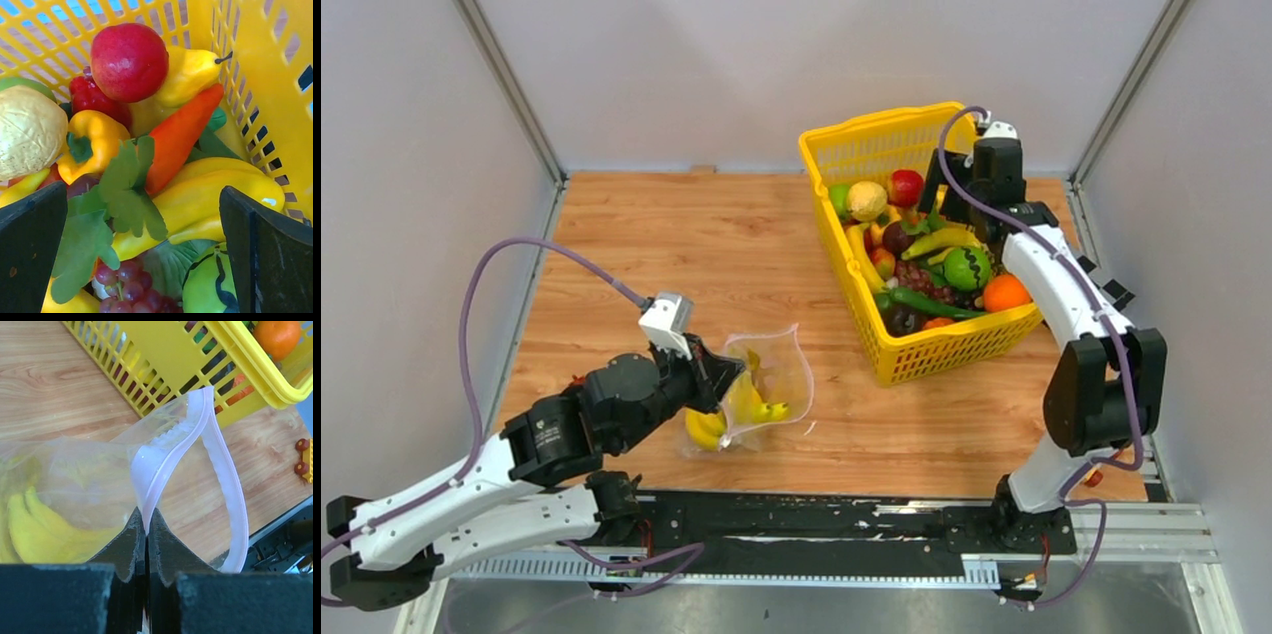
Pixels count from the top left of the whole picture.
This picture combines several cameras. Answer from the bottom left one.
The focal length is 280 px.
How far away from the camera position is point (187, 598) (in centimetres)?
3.3

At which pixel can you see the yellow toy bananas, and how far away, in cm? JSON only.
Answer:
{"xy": [31, 523], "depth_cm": 31.7}

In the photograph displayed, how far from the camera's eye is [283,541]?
0.527 metres

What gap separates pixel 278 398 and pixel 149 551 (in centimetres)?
24.0

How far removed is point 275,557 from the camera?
505mm

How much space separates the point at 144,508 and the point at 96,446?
0.296 m

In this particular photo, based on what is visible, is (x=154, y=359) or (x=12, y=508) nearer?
(x=12, y=508)

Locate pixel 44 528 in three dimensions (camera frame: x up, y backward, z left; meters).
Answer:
(-0.059, -0.321, 0.129)

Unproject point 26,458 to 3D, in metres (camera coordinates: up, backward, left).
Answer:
(0.025, -0.358, 0.168)

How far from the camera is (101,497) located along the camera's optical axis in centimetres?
36.7

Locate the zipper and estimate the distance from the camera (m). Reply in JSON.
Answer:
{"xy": [165, 461], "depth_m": 0.136}

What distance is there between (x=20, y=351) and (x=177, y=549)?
437mm

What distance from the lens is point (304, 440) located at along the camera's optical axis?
642mm

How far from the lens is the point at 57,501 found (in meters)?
0.343

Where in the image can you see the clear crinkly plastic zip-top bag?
(83,474)

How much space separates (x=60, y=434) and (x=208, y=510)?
266 mm

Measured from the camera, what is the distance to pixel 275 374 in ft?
0.848

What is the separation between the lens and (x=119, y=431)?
446 millimetres

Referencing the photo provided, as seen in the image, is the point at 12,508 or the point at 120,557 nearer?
the point at 120,557

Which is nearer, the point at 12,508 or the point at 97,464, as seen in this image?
the point at 12,508
